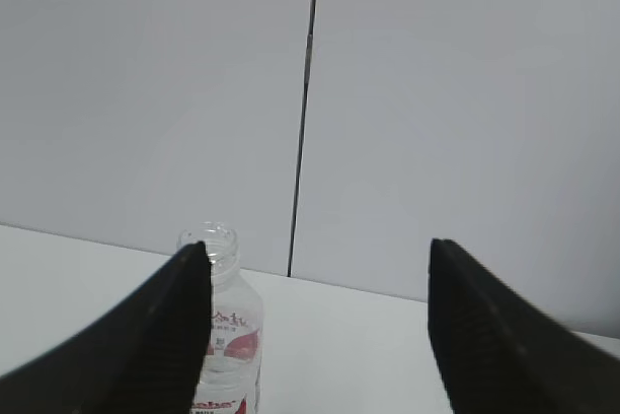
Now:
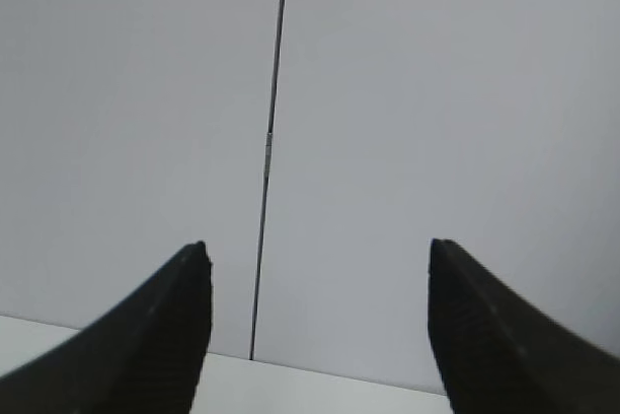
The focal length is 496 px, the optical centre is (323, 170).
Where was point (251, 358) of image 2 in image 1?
[289, 275]
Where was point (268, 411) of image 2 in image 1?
[307, 318]
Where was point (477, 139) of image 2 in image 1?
[522, 35]
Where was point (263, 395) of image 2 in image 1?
[302, 304]
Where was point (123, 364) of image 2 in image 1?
on the gripper
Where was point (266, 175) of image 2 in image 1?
[306, 79]
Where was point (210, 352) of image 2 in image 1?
[249, 268]
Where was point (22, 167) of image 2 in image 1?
[69, 77]
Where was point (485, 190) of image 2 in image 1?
[529, 91]
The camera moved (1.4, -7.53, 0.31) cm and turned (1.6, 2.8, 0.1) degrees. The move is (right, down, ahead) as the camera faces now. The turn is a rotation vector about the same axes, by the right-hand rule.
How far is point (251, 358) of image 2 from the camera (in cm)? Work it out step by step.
Same point in image 1: (289, 275)
Lens distortion: small
Corrected for the turn = (289, 275) rotated by (-1.6, -2.8, -0.1) degrees = (264, 290)
Shift in y = 290 - 358 = -68 px
Pixels from centre = 290 - 170 = 120 px
Depth = (focal length * move down - pixels from centre * move ahead) / shift = (496 * (-7.53) - 120 * 0.31) / (-68) = (-3734.88 - 37.2) / (-68) = -3772.08 / (-68) = 55.5 cm
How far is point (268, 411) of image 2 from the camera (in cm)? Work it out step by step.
Same point in image 1: (307, 318)
Lens distortion: small
Corrected for the turn = (307, 318) rotated by (-1.6, -2.8, -0.1) degrees = (283, 334)
Shift in y = 334 - 411 = -77 px
Pixels from centre = 334 - 170 = 164 px
Depth = (focal length * move down - pixels from centre * move ahead) / shift = (496 * (-7.53) - 164 * 0.31) / (-77) = (-3734.88 - 50.84) / (-77) = -3785.72 / (-77) = 49.2 cm
